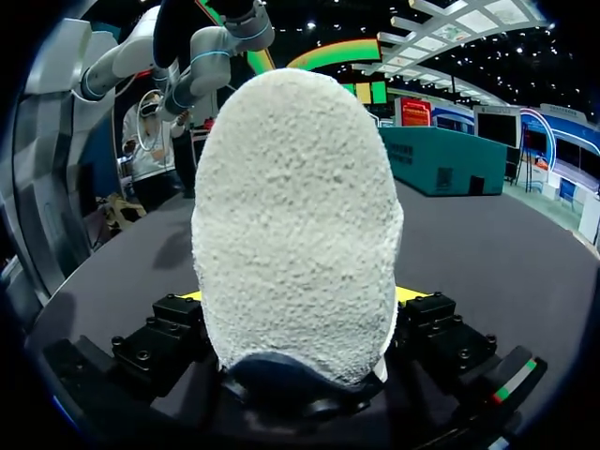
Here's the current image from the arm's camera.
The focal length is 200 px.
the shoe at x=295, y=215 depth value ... 4.9 cm
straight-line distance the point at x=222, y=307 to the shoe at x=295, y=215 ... 3.4 cm
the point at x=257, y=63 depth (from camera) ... 558.0 cm
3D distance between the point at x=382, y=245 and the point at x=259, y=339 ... 4.3 cm
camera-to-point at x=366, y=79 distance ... 578.8 cm
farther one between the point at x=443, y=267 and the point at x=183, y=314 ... The point at x=443, y=267
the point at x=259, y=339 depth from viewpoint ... 4.6 cm
